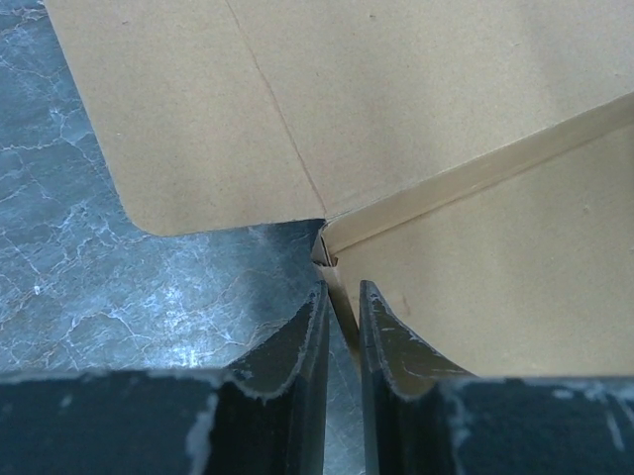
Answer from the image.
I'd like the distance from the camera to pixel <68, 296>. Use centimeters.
about 18.9 cm

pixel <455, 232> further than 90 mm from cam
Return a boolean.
true

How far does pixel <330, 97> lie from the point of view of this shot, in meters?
about 0.155 m

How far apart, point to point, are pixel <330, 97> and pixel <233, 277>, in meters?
about 0.091 m

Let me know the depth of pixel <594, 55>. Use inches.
about 6.7 in

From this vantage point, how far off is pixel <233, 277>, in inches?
about 7.8 in

